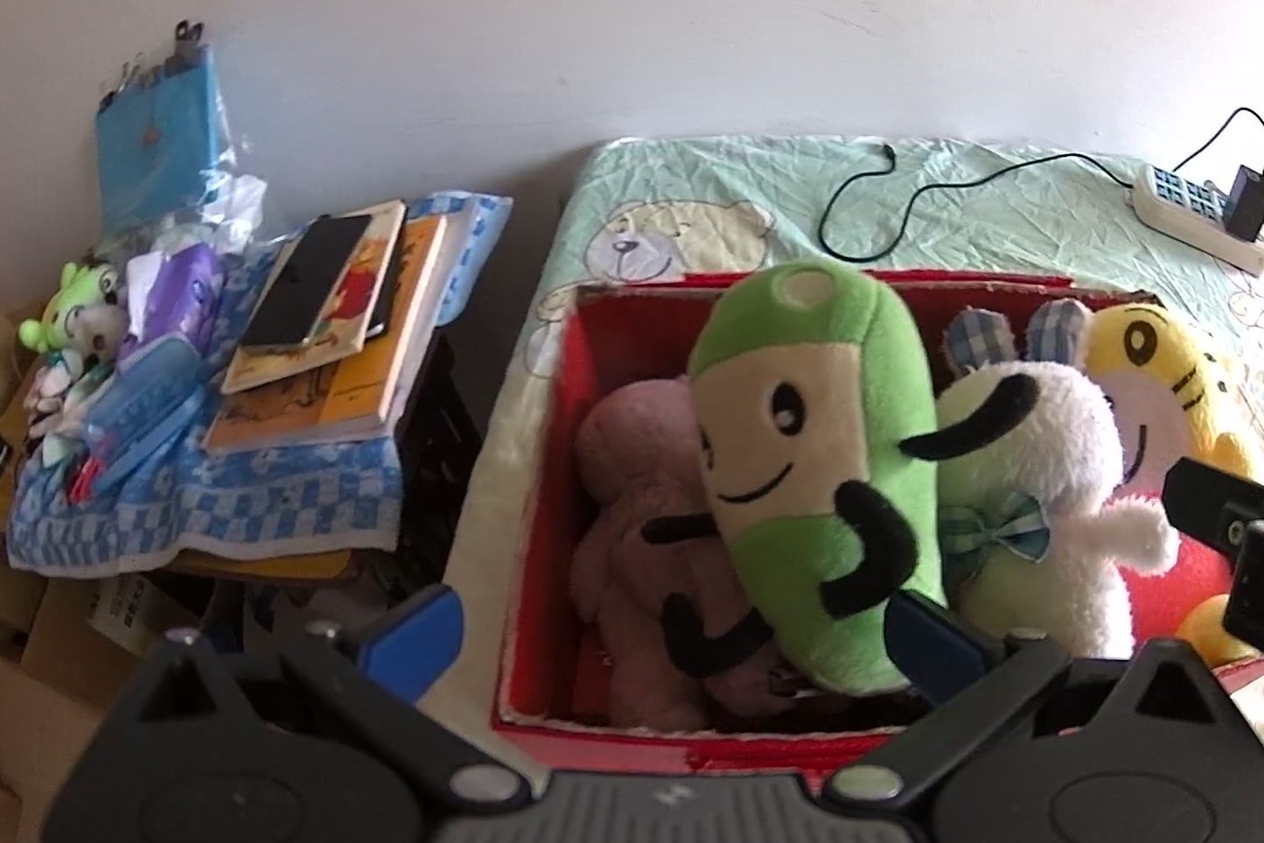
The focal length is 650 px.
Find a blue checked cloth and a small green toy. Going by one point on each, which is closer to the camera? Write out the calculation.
Blue checked cloth: pixel (335, 495), depth ≈ 39.5 cm
Small green toy: pixel (806, 368), depth ≈ 16.9 cm
Comparison: 16.9 < 39.5
Closer to the camera: small green toy
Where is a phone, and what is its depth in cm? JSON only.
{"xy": [287, 317], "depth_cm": 45.5}
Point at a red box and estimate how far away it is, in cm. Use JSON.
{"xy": [622, 336], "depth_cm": 29.5}
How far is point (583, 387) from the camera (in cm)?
28.5
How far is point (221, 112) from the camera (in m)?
0.520
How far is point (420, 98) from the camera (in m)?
0.590
